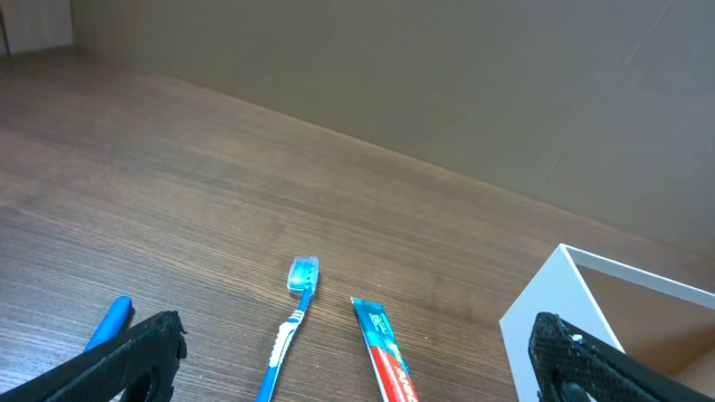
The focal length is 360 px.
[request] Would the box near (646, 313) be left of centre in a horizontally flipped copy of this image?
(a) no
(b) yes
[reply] b
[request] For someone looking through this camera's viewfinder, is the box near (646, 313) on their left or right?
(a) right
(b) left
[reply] a
